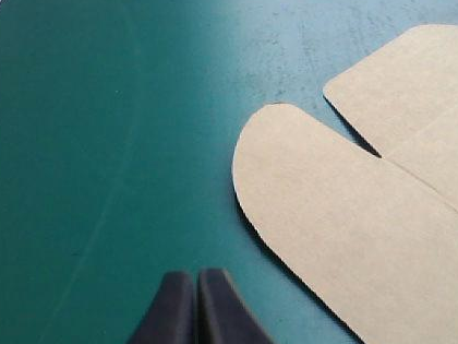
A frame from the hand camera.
Q1. From the jaws, how far left or right is the box at column 356, row 217? I need it in centimetres. No need to be exact.
A1. 10 centimetres right

Q2. How far should the end effector advance along its axis to be level with the box at column 356, row 217? I need it in centimetres. No need to be exact.
A2. About 19 centimetres

